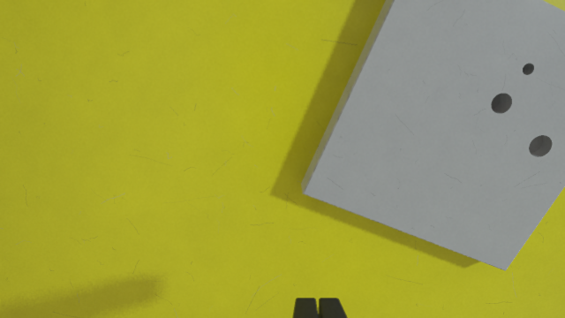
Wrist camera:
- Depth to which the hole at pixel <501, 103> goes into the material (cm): 0.8
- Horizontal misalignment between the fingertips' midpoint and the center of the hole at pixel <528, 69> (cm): 10.9
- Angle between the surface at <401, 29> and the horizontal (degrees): 0
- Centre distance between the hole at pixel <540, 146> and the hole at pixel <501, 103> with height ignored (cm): 2.5
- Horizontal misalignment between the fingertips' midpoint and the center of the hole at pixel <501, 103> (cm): 9.5
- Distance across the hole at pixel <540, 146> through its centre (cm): 0.9
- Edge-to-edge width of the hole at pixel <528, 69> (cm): 0.4
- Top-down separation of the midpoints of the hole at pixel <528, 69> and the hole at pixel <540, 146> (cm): 3.2
